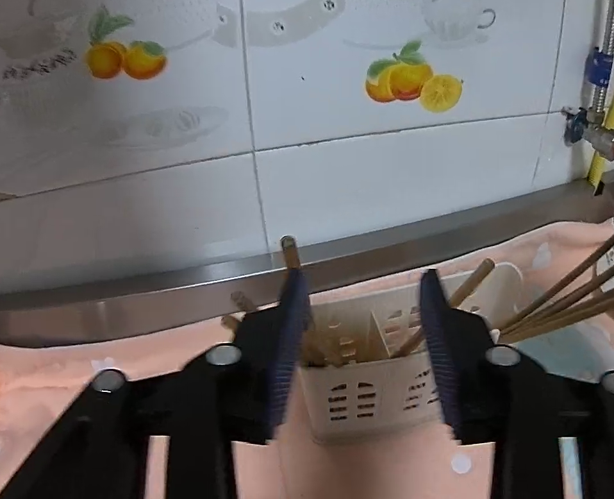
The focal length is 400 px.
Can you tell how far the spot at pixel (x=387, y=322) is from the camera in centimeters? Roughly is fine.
Estimated at 33 cm.
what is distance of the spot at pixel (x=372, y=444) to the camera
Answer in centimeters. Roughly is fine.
Around 34 cm.
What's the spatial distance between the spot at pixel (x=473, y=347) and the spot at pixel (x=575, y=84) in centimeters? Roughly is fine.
That's roughly 43 cm.
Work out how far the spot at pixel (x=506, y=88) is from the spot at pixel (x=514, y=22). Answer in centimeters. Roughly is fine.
Close to 7 cm.
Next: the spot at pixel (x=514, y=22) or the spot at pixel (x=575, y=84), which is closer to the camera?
It looks like the spot at pixel (x=514, y=22) is nearer.
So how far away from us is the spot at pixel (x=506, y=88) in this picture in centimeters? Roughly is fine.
It's about 34 cm away.
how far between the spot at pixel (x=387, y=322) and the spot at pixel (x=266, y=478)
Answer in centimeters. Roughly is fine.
About 19 cm, straight-line.
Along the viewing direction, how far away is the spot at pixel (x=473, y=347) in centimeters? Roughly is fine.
Around 9 cm.
